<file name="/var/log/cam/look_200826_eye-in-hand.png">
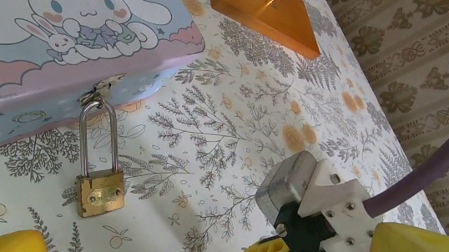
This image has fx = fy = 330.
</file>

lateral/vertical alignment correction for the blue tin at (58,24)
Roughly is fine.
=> left: 8 centimeters and up: 4 centimeters
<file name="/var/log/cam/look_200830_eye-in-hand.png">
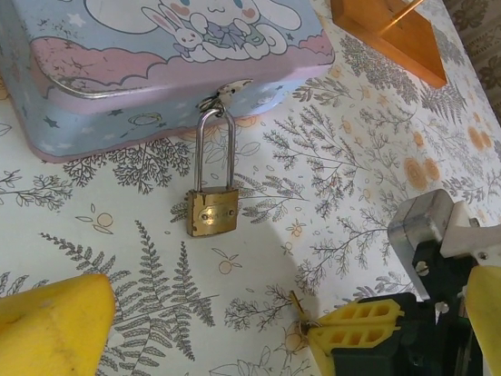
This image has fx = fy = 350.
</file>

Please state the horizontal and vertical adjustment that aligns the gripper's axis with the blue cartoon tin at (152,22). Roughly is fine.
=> left: 6 centimeters and up: 6 centimeters
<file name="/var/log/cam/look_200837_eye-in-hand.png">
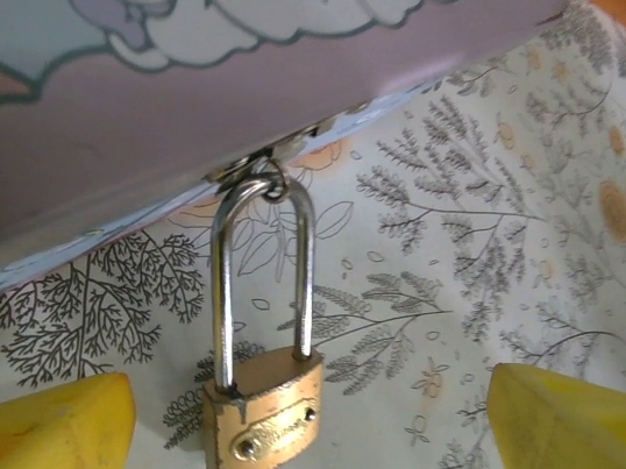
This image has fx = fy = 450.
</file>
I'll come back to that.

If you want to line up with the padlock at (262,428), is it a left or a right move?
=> left
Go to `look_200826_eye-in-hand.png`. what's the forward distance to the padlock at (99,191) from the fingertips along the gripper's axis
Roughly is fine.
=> 10 centimeters
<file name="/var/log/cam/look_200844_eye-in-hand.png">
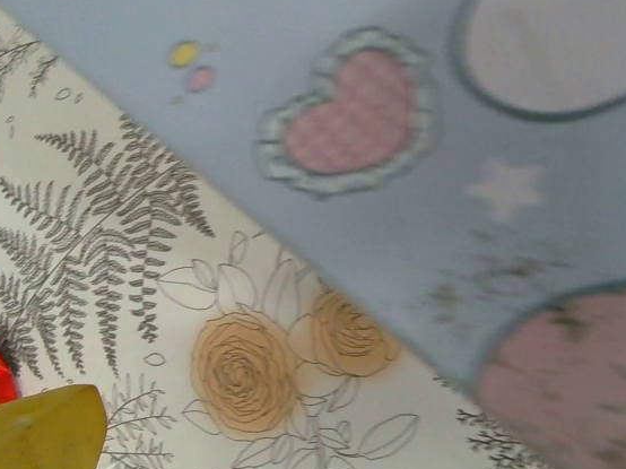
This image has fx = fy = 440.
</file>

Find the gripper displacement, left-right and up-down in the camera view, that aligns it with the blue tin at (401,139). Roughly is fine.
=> right: 1 centimeter and up: 6 centimeters
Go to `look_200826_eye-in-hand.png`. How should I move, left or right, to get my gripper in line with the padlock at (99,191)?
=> left
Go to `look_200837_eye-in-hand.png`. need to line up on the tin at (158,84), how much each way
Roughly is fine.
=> left: 2 centimeters and up: 6 centimeters
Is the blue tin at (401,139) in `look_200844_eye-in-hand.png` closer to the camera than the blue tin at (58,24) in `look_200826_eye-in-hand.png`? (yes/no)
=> yes
